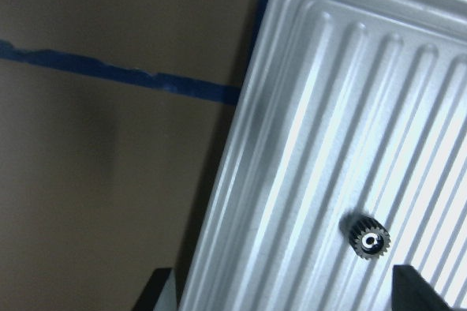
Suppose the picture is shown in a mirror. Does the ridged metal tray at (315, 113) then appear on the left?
Yes.
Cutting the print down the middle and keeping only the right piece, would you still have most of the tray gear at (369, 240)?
Yes.
